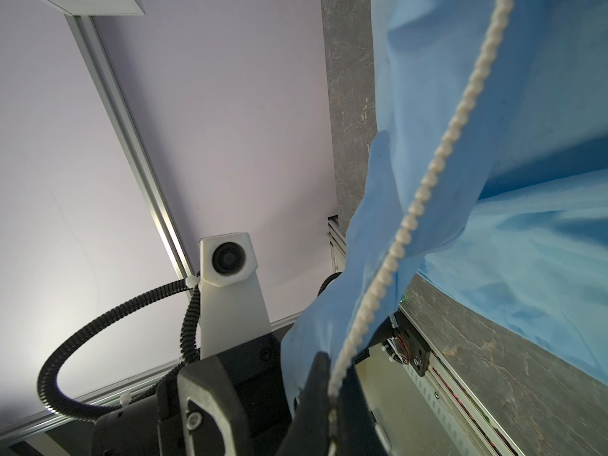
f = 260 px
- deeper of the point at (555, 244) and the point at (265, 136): point at (265, 136)
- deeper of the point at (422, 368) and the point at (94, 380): point at (94, 380)
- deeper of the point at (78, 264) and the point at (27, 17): point at (78, 264)
